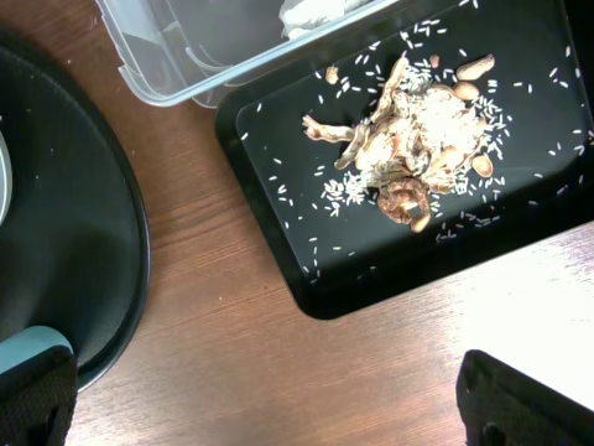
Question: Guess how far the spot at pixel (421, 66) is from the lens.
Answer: Around 12.1 inches.

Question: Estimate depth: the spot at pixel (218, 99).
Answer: About 12.1 inches.

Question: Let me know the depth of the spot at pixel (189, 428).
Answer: The spot at pixel (189, 428) sits about 15.6 inches away.

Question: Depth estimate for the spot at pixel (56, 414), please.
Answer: 3.3 inches.

